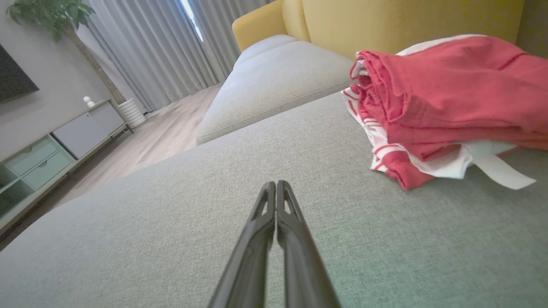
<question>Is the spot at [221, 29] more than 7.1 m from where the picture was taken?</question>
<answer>No.</answer>
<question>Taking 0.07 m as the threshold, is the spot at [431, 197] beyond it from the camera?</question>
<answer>Yes.</answer>
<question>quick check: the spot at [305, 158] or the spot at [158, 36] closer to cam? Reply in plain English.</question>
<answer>Looking at the spot at [305, 158] and the spot at [158, 36], what sits nearer the lens is the spot at [305, 158].</answer>
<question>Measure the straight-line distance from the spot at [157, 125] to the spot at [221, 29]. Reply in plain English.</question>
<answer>Taking depth into account, the spot at [157, 125] and the spot at [221, 29] are 1.74 m apart.</answer>
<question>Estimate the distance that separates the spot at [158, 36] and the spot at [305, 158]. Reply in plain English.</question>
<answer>The 3D distance between the spot at [158, 36] and the spot at [305, 158] comes to 3.86 m.</answer>
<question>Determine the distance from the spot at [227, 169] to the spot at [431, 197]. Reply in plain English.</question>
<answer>The 3D distance between the spot at [227, 169] and the spot at [431, 197] comes to 0.23 m.</answer>
